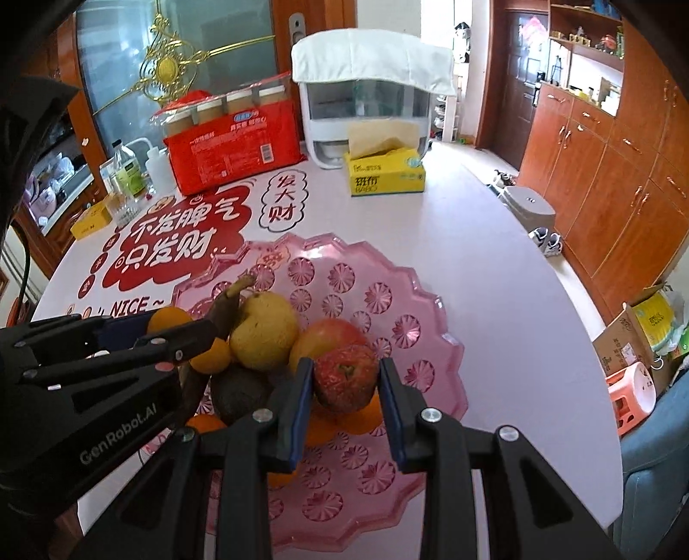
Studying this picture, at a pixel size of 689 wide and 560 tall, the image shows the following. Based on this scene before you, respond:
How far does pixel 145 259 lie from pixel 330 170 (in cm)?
40.2

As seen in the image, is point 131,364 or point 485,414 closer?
point 131,364

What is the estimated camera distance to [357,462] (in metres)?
0.17

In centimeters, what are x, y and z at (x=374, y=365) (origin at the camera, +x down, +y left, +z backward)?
(3.0, -1.2, -11.0)

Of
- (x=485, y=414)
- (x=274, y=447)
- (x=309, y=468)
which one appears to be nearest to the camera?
(x=274, y=447)

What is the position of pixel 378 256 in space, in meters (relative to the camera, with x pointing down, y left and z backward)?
(-0.038, -0.031, -0.241)

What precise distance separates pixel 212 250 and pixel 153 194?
420 mm

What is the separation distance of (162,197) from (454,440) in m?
0.73

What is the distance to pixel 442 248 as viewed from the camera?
345 millimetres

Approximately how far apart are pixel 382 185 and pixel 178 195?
0.48m

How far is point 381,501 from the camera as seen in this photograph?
0.13m

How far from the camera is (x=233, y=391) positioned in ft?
0.59

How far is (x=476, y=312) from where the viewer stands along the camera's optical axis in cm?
27.9

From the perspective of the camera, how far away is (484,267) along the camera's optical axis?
0.32 m

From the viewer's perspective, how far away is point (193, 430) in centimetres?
6.7

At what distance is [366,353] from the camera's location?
0.11 metres

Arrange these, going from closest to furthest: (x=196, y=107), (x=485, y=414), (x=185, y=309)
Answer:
(x=485, y=414)
(x=185, y=309)
(x=196, y=107)

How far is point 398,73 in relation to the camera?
1.060ft

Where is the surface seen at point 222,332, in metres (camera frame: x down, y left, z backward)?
(0.031, 0.106, -0.209)

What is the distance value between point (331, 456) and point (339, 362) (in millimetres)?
125

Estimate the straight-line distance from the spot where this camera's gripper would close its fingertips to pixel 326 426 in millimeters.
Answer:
76

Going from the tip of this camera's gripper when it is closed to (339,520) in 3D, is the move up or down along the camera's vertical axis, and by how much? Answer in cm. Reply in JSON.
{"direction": "down", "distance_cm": 10.4}

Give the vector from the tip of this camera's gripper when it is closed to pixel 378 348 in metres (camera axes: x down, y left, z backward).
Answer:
(0.010, -0.028, -0.103)

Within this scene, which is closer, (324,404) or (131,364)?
(131,364)

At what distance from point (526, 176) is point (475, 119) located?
1.41m

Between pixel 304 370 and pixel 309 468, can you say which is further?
pixel 309 468

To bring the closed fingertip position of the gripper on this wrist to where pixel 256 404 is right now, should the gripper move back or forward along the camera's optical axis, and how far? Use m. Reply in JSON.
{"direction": "forward", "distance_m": 0.046}
